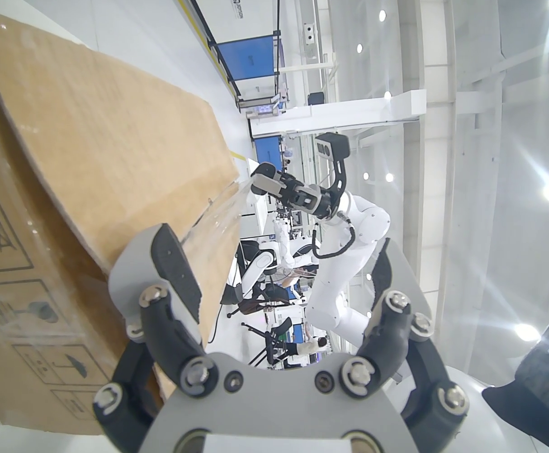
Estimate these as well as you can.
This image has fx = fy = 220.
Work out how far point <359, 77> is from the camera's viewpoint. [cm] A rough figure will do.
725
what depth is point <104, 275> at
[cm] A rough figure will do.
10
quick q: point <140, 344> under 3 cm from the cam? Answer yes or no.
No
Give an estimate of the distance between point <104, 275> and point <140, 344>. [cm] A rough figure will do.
5
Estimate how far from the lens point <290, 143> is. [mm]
8664
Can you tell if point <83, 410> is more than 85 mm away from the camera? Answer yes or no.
Yes
